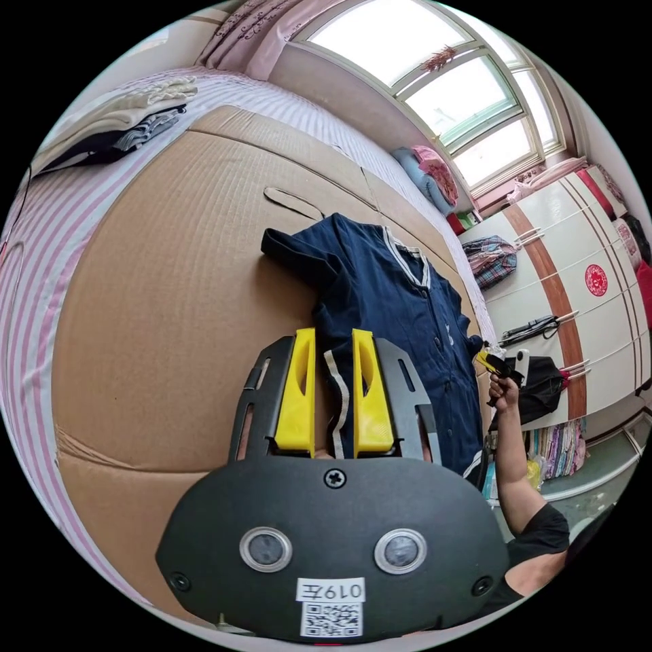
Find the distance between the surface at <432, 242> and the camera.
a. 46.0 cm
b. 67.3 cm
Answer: b
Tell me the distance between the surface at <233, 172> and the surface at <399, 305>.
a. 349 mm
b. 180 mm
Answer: a
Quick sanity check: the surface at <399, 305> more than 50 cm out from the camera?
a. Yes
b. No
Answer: b
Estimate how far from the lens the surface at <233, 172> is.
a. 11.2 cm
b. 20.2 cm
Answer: b
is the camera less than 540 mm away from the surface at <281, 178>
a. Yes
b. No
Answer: a
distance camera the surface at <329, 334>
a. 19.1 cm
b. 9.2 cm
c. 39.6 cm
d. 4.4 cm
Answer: a
